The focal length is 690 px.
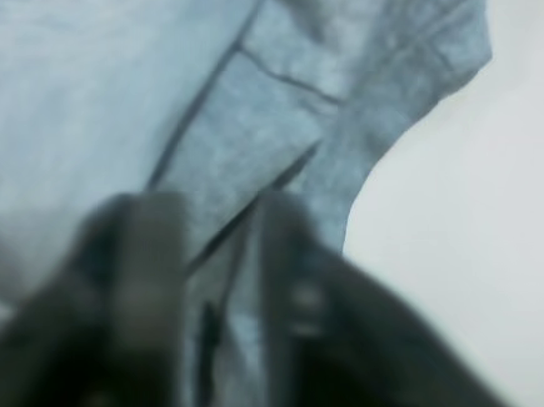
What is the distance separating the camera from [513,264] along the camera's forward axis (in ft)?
0.701

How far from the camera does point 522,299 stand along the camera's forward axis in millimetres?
213

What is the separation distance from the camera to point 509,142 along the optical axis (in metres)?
0.216

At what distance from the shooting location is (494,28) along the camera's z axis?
217 mm

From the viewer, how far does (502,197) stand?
0.705 feet

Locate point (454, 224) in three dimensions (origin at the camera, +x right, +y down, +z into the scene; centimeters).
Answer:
(5.6, 0.7, 21.2)

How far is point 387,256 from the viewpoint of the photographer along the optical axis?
209mm

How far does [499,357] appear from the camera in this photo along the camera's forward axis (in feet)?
0.690

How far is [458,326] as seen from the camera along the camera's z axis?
0.689ft

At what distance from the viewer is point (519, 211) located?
0.215 m
